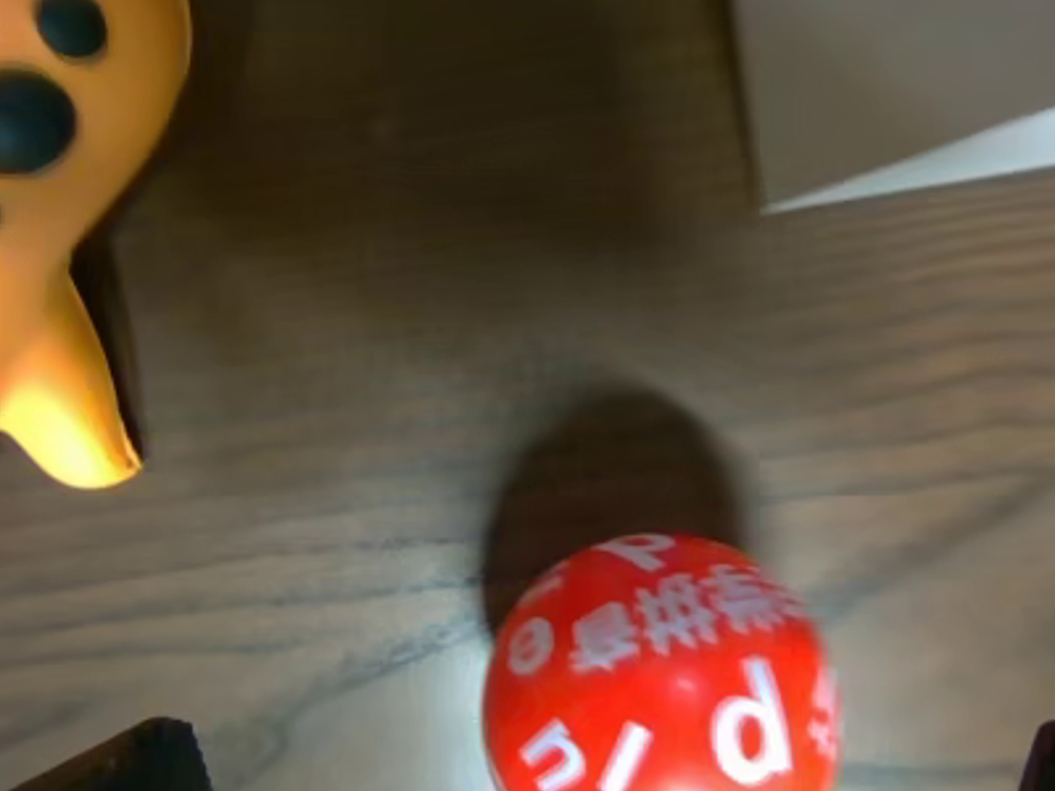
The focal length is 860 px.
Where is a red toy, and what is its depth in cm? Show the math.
Location: (658, 684)
Edges: (494, 775), (827, 664)
Size in pixels = sqrt((827 - 494)**2 + (775 - 664)**2) = 351 px
Physical size ~ 5.6 cm
Distance from the camera = focal length * physical size / size in pixels = 860 * 5.6 / 351 = 13.7 cm
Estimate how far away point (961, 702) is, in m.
0.201
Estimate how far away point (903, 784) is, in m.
0.203
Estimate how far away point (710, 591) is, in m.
0.136
